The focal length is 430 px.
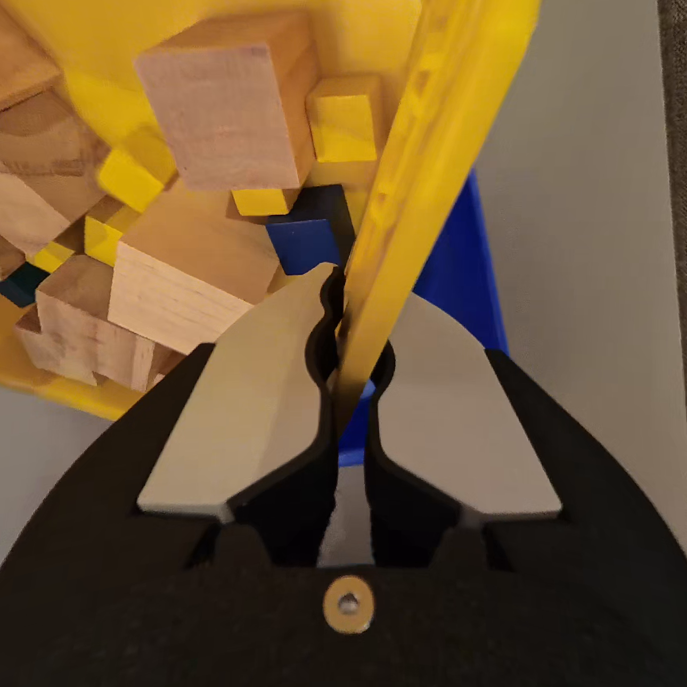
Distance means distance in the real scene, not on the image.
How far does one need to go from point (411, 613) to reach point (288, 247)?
0.126 metres

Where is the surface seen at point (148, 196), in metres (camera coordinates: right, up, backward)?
(-0.074, 0.057, -0.161)

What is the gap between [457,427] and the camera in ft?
0.253

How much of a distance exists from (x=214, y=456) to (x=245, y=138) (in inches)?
3.30

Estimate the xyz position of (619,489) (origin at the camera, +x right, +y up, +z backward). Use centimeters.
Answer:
(4.3, -2.2, -6.8)

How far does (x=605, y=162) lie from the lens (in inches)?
11.63

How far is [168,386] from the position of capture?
0.085 metres

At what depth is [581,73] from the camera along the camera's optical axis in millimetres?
280

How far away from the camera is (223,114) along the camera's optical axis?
0.108 meters

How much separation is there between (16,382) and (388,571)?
9.85 inches

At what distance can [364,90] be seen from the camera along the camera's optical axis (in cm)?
11.6

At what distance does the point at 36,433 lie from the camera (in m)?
0.467

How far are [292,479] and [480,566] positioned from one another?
0.029 metres

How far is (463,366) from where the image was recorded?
0.294 ft

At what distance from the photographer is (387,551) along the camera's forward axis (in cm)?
36.3

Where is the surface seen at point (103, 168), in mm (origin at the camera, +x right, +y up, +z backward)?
(-89, 66, -157)

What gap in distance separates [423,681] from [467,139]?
63 millimetres
